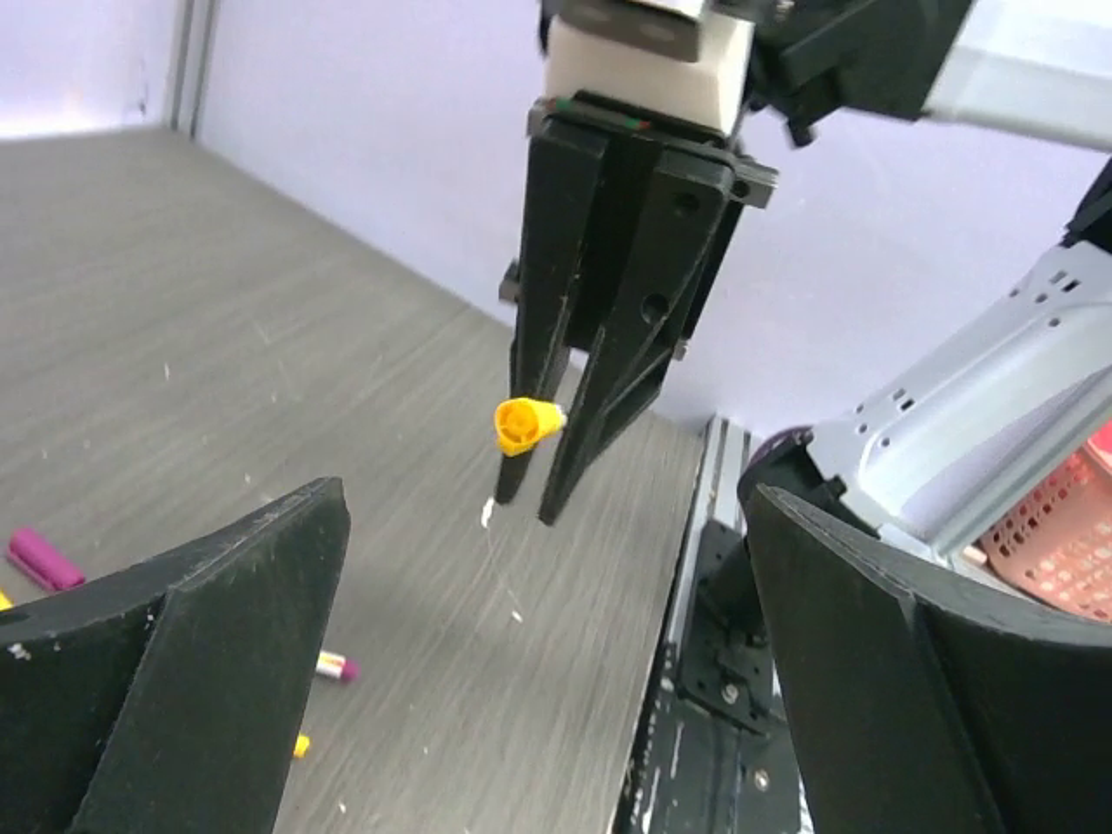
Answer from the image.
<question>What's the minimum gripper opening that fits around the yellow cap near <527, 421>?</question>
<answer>1.2 cm</answer>
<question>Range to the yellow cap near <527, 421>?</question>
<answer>17.0 cm</answer>
